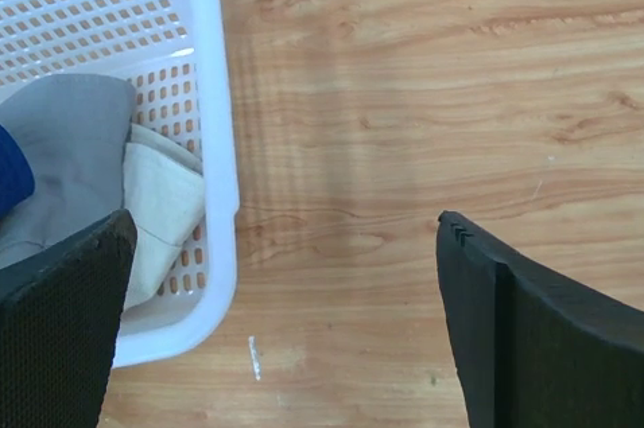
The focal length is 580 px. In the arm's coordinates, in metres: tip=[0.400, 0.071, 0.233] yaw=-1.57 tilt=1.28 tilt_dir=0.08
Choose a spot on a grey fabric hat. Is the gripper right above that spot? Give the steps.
Grey fabric hat: at (68, 135)
Spot straight below the gripper: (385, 323)
Error right in the image ≈ -0.194 m
Error up in the image ≈ 0.115 m
Image right, in the arm's axes = (cos(yaw), sin(yaw)) = (cos(-1.57), sin(-1.57)) = (0.001, -1.000)
Image up, in the arm's axes = (-sin(yaw), cos(yaw)) = (1.000, 0.001)
Move = error right × image right + error up × image up = -0.194 × (0.001, -1.000) + 0.115 × (1.000, 0.001) = (0.115, 0.194) m
Target = tip + move = (0.400, 0.071) + (0.115, 0.194) = (0.515, 0.265) m
Distance to move = √(0.115² + 0.194²) = 0.226 m
Lined up (within 0.02 m)? 0.226 ≥ 0.02, so no
